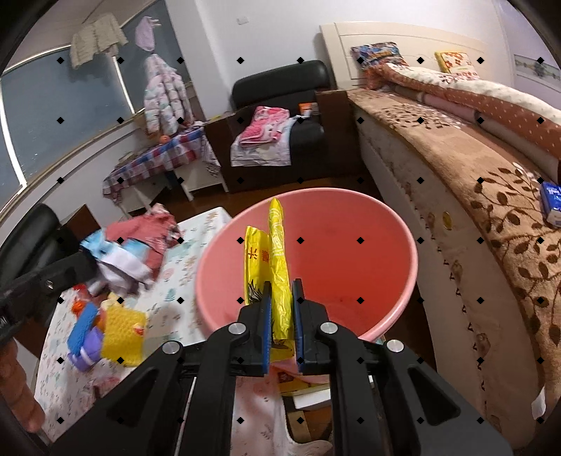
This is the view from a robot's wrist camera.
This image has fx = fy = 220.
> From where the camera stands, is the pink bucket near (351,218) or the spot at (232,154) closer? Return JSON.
{"estimate": "pink bucket near (351,218)"}
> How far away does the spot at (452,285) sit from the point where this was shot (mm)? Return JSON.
{"estimate_mm": 331}
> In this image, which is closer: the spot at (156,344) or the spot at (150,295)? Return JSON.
{"estimate": "spot at (156,344)"}
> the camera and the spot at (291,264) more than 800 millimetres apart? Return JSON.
{"estimate": false}
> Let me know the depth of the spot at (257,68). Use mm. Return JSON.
{"estimate_mm": 1474}
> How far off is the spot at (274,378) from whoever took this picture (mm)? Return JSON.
{"estimate_mm": 262}
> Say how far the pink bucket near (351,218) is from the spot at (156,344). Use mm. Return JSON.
{"estimate_mm": 290}
